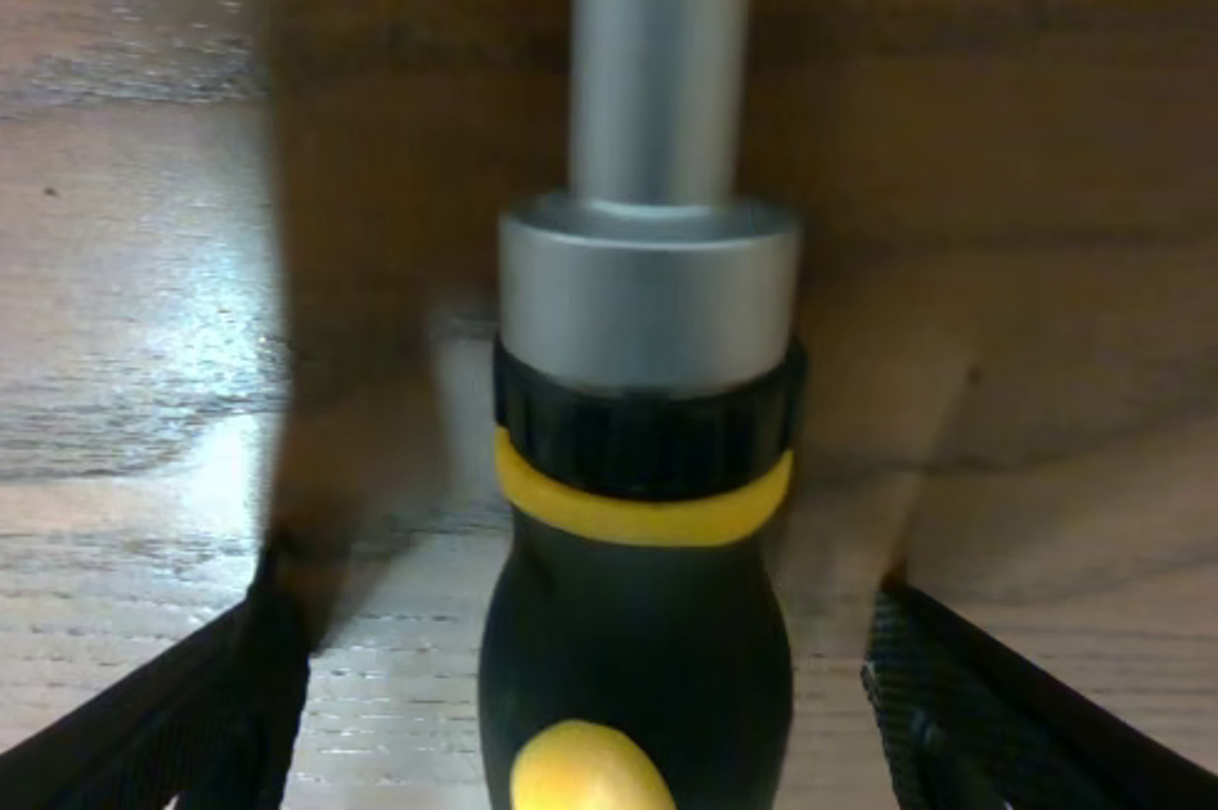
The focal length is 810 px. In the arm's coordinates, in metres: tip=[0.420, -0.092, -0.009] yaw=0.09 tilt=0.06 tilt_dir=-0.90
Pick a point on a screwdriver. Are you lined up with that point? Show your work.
Screwdriver: pixel (635, 669)
Where the gripper would land: (579, 632)
Offset right in the image ~ 0.004 m
Offset up in the image ~ 0.023 m, ignoring height (the point only appears below the landing spot because of the viewpoint)
Image right, in the arm's axes = (cos(yaw), sin(yaw)) = (cos(0.09), sin(0.09)) = (0.996, 0.090)
Image up, in the arm's axes = (-sin(yaw), cos(yaw)) = (-0.090, 0.996)
Move = offset right * image right + offset up * image up = 0.004 * (0.996, 0.090) + 0.023 * (-0.090, 0.996) = (0.002, 0.023) m
Goal = tip + move = (0.420, -0.092) + (0.002, 0.023) = (0.422, -0.069) m
Length of the move = sqrt(0.002**2 + 0.023**2) = 0.023 m
Lined up (within 0.02 m)? 0.023 >= 0.02, so no
